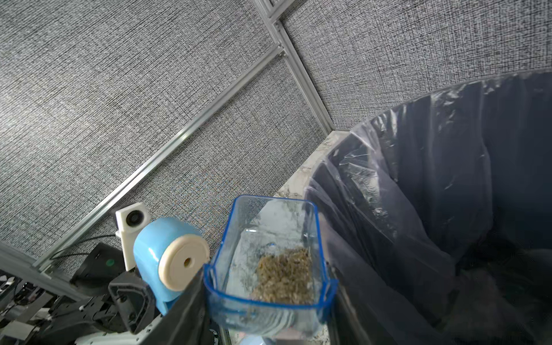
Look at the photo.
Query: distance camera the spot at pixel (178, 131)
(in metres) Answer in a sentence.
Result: Seen from the camera, the spot at pixel (178, 131) lies at a depth of 0.665 metres.
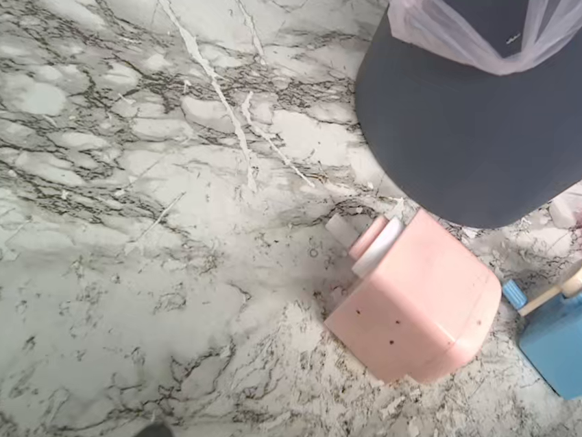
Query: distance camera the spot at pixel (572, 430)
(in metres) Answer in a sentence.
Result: Seen from the camera, the spot at pixel (572, 430) lies at a depth of 0.283 metres.
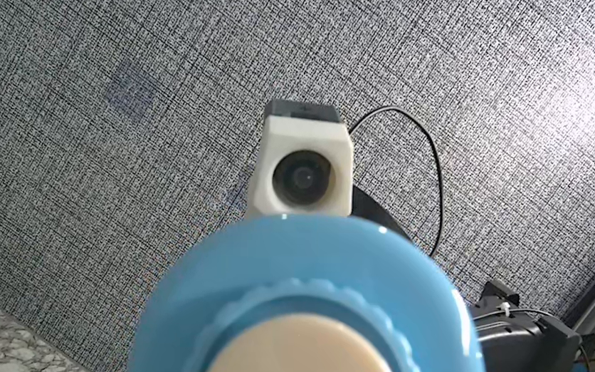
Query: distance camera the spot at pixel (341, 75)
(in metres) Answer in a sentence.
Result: Seen from the camera, the spot at pixel (341, 75) lies at a depth of 0.707 metres.
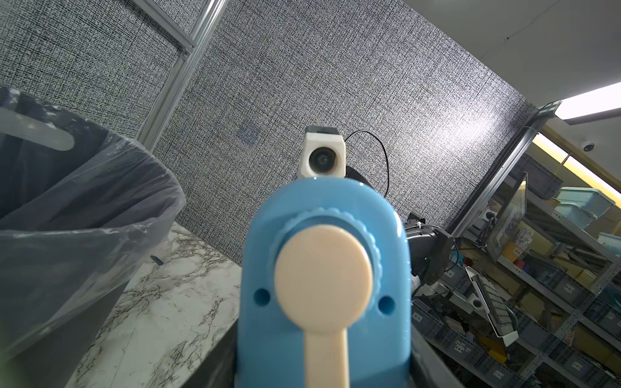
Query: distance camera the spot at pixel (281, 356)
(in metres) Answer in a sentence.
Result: Seen from the camera, the spot at pixel (281, 356) lies at a depth of 0.071 metres.
